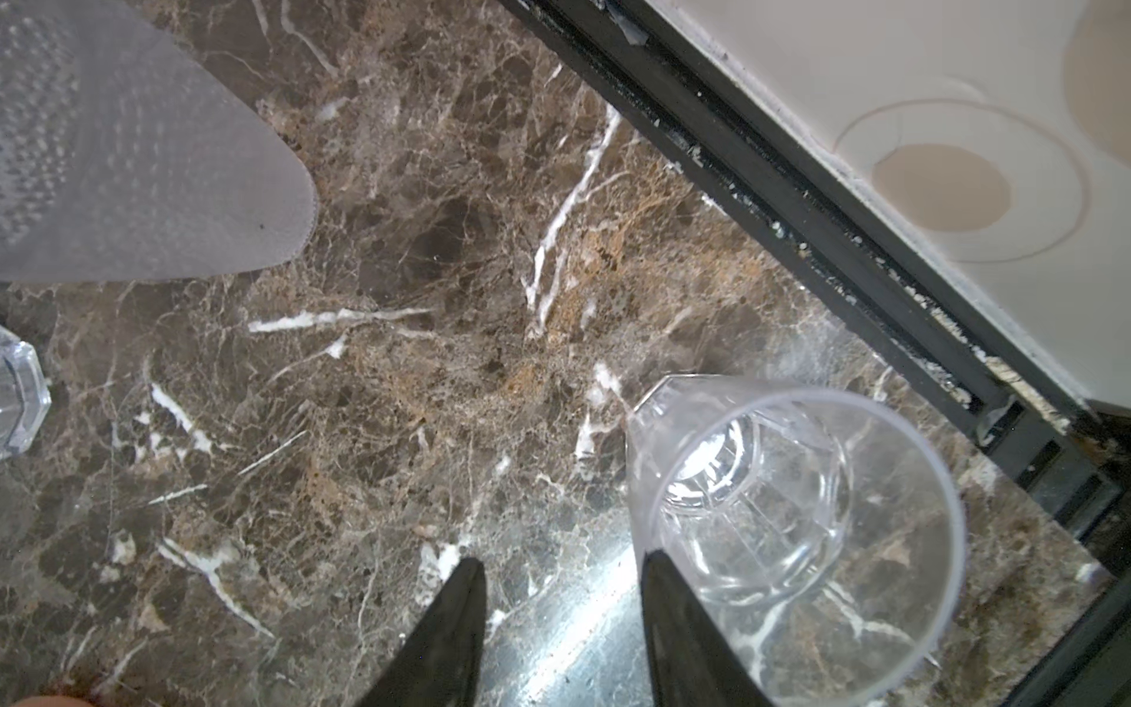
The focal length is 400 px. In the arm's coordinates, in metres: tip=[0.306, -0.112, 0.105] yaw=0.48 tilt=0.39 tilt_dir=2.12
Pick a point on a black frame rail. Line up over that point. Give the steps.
Black frame rail: pixel (881, 288)
Spot straight below the gripper: (567, 447)
Offset right in the image ≈ 0.166 m
Offset up in the image ≈ 0.072 m
Image right, in the arm's axes = (cos(yaw), sin(yaw)) = (cos(0.48), sin(0.48)) = (0.887, 0.462)
Image up, in the arm's axes = (-sin(yaw), cos(yaw)) = (-0.462, 0.887)
Move = offset right · image right + offset up · image up = 0.166 · (0.887, 0.462) + 0.072 · (-0.462, 0.887) = (0.114, 0.141) m
Target = tip + move = (0.306, -0.112) + (0.114, 0.141) = (0.420, 0.029) m
Length of the move = √(0.114² + 0.141²) = 0.181 m
Lined up already (within 0.02 m)? 0.181 ≥ 0.02, so no
